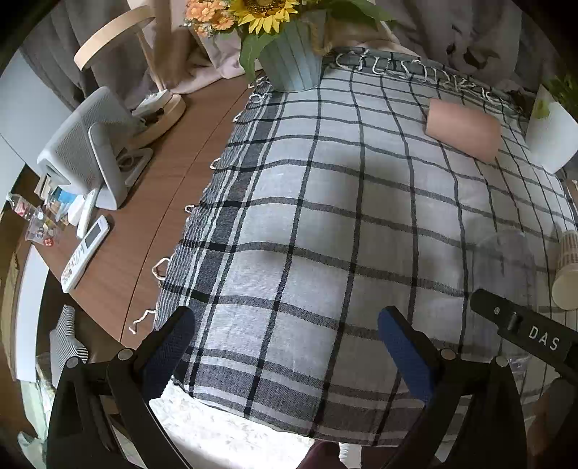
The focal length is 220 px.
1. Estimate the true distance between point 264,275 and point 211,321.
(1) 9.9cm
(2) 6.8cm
2
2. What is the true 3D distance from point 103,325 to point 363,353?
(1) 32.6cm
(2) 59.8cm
1
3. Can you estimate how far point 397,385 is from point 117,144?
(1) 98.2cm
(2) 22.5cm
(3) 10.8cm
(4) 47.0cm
4
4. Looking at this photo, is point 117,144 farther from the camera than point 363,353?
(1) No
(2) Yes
2
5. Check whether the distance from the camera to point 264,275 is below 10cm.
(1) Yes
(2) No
2
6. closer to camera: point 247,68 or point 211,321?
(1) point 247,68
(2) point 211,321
2
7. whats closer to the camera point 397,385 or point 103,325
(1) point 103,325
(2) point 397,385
2
